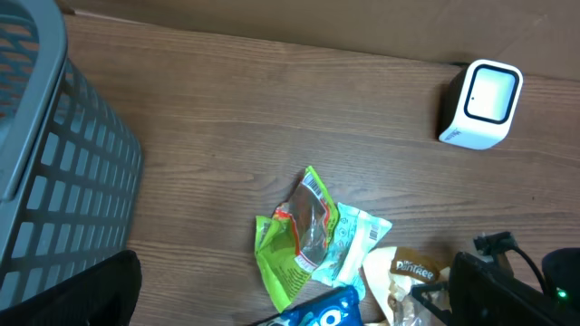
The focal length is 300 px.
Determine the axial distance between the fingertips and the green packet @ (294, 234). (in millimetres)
258 mm
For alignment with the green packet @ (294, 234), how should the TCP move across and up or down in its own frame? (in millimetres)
right 5 mm, down 198 mm
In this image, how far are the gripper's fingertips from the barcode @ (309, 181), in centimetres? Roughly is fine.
34 cm
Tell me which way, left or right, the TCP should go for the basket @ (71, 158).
left
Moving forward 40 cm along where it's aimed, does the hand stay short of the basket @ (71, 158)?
no
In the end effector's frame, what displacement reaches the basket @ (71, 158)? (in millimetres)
left 205 mm, down 42 mm, forward 174 mm
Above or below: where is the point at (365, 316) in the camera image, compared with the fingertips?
below
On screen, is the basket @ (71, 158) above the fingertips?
yes
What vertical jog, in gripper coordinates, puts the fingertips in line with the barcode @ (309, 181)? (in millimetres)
down 141 mm
